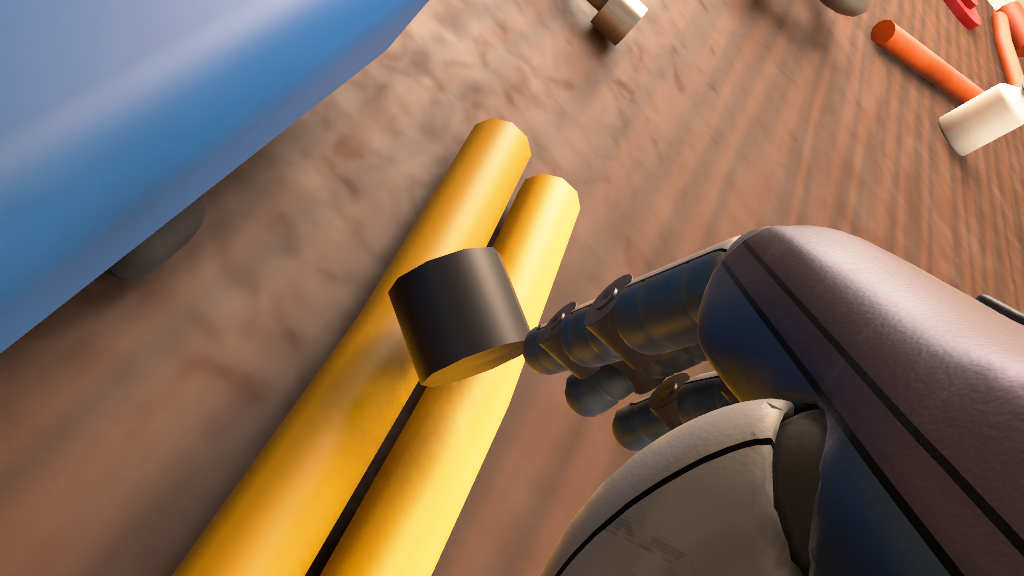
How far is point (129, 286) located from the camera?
28.7 cm

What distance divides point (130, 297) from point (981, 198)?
1.214m

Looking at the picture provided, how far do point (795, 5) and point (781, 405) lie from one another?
1021 mm

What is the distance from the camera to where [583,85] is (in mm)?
560

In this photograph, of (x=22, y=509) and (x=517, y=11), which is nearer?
(x=22, y=509)

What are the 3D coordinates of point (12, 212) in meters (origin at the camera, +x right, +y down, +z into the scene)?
(-0.104, -0.016, 0.167)

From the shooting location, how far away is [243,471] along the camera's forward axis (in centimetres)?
28.5

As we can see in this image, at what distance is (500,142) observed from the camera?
409 millimetres

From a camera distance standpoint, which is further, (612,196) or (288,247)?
(612,196)

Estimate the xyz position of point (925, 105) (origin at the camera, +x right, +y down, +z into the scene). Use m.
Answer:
(0.617, -0.273, 1.193)

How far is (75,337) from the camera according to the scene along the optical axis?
268 mm

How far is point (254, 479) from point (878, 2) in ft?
4.393

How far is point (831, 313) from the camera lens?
0.084 metres

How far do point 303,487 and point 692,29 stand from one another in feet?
1.998

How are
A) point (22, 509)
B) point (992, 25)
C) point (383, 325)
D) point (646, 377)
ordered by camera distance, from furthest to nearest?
1. point (992, 25)
2. point (383, 325)
3. point (22, 509)
4. point (646, 377)

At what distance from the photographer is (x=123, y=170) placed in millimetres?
192

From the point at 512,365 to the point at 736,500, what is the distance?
0.273 metres

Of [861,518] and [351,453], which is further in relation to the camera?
[351,453]

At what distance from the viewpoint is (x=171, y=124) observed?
20.4 centimetres

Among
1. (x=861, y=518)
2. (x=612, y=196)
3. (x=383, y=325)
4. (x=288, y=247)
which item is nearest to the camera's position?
(x=861, y=518)

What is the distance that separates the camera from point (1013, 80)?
1733mm

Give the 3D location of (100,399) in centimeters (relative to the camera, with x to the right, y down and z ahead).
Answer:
(-13.6, 3.7, 26.4)

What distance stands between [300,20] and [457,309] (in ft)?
0.341
